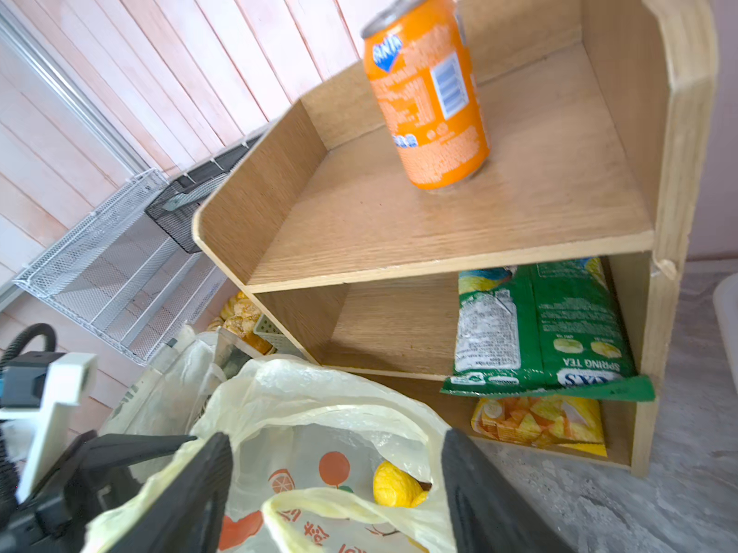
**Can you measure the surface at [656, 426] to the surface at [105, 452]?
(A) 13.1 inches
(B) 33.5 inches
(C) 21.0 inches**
(C) 21.0 inches

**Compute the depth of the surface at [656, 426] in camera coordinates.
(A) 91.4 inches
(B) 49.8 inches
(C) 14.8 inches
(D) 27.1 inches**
(C) 14.8 inches

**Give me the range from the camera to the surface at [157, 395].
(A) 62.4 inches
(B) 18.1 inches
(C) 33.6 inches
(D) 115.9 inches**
(B) 18.1 inches

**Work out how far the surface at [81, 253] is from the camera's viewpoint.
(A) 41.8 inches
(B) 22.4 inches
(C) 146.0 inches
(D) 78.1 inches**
(B) 22.4 inches

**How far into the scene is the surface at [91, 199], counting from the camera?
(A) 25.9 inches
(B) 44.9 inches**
(A) 25.9 inches

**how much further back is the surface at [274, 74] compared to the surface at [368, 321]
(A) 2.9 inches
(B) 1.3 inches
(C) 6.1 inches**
(A) 2.9 inches

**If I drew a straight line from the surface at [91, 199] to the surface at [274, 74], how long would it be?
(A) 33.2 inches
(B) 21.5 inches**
(B) 21.5 inches

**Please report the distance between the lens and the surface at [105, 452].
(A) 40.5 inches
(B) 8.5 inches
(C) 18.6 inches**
(B) 8.5 inches

